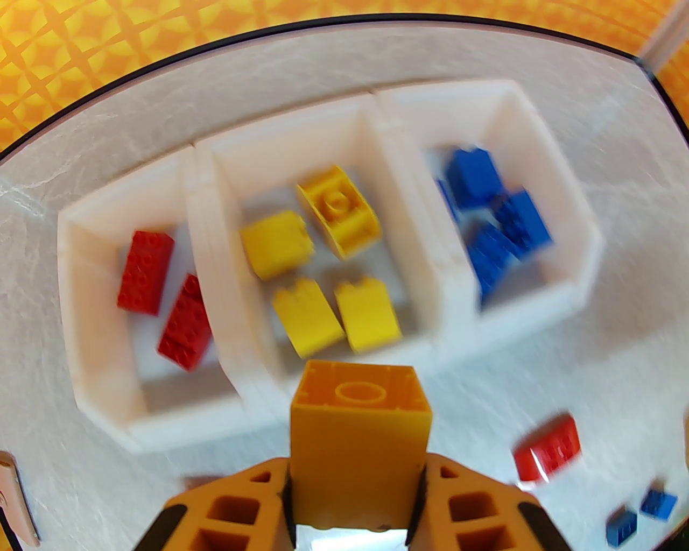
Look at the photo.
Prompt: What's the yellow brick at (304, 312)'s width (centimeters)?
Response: Around 3.1 centimeters.

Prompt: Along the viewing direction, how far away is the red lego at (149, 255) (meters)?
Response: Around 0.245 meters.

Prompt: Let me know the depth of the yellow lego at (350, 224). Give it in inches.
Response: Around 9.2 inches.

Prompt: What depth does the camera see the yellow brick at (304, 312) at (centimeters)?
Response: Around 22.6 centimeters.

